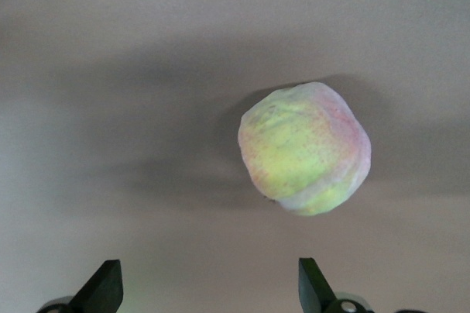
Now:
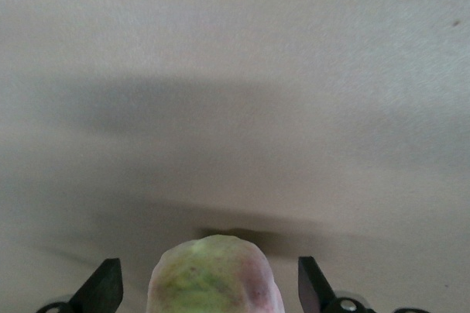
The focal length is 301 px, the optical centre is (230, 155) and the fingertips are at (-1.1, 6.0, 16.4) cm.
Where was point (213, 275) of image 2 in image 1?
[290, 104]
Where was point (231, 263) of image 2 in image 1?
[304, 93]
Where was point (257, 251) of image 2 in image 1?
[326, 85]
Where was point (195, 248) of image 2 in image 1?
[269, 95]
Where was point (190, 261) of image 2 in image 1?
[267, 104]
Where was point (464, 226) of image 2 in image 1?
out of view
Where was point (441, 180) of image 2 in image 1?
out of view
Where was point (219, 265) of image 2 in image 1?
[294, 97]
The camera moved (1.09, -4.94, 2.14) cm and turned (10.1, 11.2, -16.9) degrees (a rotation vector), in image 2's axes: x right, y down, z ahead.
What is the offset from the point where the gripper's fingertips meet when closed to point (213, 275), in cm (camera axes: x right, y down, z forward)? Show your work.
Same point in image 1: (290, 104)
Lens distortion: small
Without the rotation = (290, 104) rotated by (-10.1, -11.2, 16.9) degrees = (235, 168)
Disparity in y = 168 − 275 = -107 px
Pixels from centre = 168 − 155 = 13 px
Depth = (focal length × move down − pixels from centre × move ahead) / disparity = (301 × (-4.94) − 13 × 2.14) / (-107) = (-1486.94 − 27.82) / (-107) = -1514.76 / (-107) = 14.2 cm
Right of the camera = (x − centre x) × depth / focal length = (213 − 230) × 14.2 / 301 = -0.8 cm
Down from the camera = (y − centre y) × depth / focal length = (275 − 155) × 14.2 / 301 = 5.7 cm
From the fingertips = (right, down, depth) − fingertips = (-0.8, 5.7, 14.2) − (-1.1, 6.0, 16.4) = (0.3, -0.3, -2.2) cm
If I closed now, would that point be between the fingertips? yes
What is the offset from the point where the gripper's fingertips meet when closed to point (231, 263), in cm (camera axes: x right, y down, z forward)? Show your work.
Same point in image 1: (304, 93)
Lens distortion: small
Without the rotation = (304, 93) rotated by (-10.1, -11.2, 16.9) degrees = (250, 162)
Disparity in y = 162 − 263 = -101 px
Pixels from centre = 162 − 155 = 7 px
Depth = (focal length × move down − pixels from centre × move ahead) / disparity = (301 × (-4.94) − 7 × 2.14) / (-101) = (-1486.94 − 14.98) / (-101) = -1501.92 / (-101) = 14.9 cm
Right of the camera = (x − centre x) × depth / focal length = (231 − 230) × 14.9 / 301 = 0.0 cm
Down from the camera = (y − centre y) × depth / focal length = (263 − 155) × 14.9 / 301 = 5.3 cm
From the fingertips = (right, down, depth) − fingertips = (0.0, 5.3, 14.9) − (-1.1, 6.0, 16.4) = (1.1, -0.7, -1.5) cm
If I closed now, would that point be between the fingertips? yes
